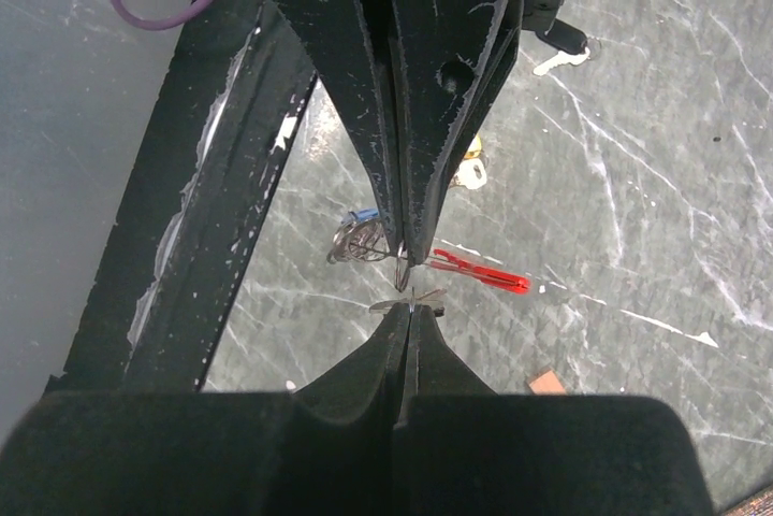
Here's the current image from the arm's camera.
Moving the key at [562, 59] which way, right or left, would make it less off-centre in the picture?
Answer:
Left.
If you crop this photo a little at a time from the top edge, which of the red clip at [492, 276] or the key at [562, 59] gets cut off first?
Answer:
The key.
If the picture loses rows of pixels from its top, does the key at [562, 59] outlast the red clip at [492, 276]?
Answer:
No.
